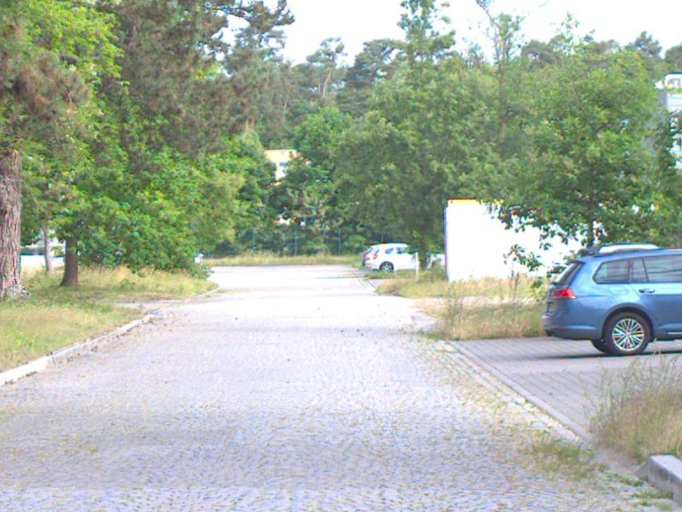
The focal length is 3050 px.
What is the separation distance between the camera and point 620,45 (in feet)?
177

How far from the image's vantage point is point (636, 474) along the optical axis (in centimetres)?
2144

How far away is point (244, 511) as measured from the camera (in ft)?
57.9

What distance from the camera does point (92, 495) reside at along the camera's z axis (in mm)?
18711

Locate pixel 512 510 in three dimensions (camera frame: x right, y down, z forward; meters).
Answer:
(0.99, 1.47, 17.80)

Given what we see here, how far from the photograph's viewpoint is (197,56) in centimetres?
5711

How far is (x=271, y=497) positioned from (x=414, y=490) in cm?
118

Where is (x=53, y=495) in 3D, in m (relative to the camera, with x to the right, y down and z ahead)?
(-1.78, 1.47, 18.81)

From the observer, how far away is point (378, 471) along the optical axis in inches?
815

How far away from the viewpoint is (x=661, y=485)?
2020cm

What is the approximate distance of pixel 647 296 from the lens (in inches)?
1696

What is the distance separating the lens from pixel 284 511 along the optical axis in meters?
17.6

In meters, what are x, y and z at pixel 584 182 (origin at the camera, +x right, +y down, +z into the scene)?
(4.30, -1.29, 54.19)
